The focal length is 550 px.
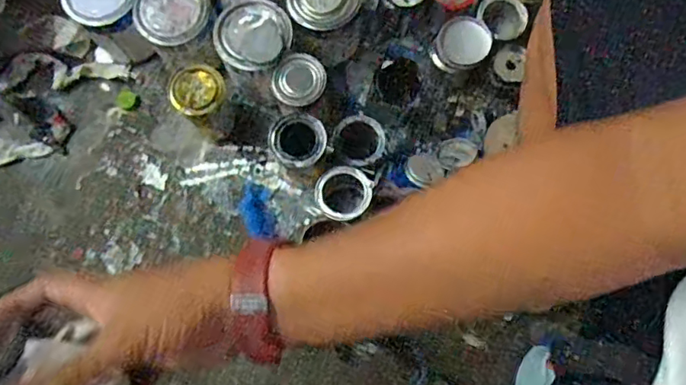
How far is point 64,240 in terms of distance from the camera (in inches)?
32.82

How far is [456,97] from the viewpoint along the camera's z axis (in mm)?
887

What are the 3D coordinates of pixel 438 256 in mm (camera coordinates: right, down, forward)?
(52, 35, 303)

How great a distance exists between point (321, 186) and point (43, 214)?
0.43 meters

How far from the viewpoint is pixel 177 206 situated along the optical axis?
0.85 meters

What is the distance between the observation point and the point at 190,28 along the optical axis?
768mm

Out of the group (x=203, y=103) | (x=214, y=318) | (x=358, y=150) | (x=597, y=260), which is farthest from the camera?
(x=358, y=150)

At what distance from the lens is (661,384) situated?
0.34 m

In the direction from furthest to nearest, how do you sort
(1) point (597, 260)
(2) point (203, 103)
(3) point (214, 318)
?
(2) point (203, 103) → (3) point (214, 318) → (1) point (597, 260)

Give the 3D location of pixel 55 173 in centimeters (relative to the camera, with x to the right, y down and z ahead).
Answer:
(-44.5, -3.0, 85.8)

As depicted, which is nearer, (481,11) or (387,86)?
(387,86)

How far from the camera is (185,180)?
0.86m

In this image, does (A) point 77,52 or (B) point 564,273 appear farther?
(A) point 77,52

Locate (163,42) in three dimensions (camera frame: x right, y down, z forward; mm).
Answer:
(-247, -207, 763)

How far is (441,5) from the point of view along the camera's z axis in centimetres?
85.5

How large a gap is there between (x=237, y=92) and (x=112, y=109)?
207 mm

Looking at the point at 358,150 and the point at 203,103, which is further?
the point at 358,150

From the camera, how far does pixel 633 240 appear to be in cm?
28.3

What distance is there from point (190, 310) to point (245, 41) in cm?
51.9

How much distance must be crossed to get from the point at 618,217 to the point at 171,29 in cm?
65.8

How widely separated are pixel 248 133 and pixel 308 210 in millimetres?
155

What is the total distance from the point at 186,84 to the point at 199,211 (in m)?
0.20

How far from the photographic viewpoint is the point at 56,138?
872 millimetres
